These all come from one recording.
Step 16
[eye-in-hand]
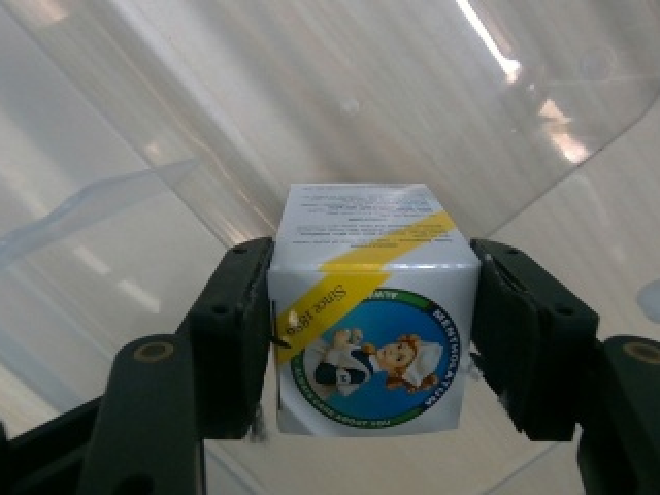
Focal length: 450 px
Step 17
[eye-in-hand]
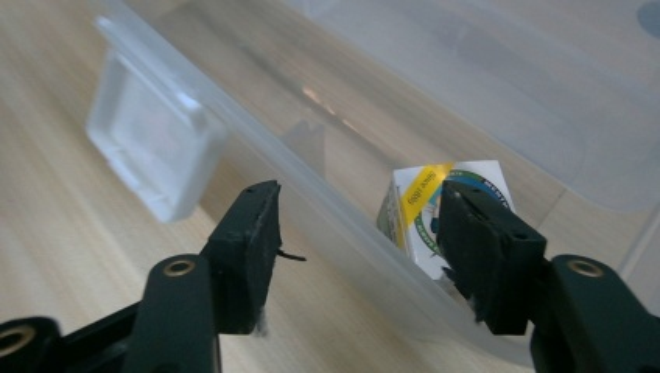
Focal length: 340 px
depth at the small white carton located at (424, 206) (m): 0.13
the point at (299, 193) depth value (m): 0.20
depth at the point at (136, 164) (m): 0.15
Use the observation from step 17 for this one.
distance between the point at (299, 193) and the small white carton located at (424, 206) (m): 0.09
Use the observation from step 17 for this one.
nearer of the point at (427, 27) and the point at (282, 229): point at (282, 229)
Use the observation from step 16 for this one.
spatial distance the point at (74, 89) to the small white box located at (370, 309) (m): 0.14
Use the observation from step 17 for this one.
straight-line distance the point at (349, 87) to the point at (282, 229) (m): 0.11
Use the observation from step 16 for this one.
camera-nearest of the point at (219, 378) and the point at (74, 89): point at (219, 378)
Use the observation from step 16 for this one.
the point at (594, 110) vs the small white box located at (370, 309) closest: small white box located at (370, 309)
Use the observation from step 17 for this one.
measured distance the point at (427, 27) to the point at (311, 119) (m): 0.12
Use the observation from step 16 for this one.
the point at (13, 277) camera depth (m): 0.17
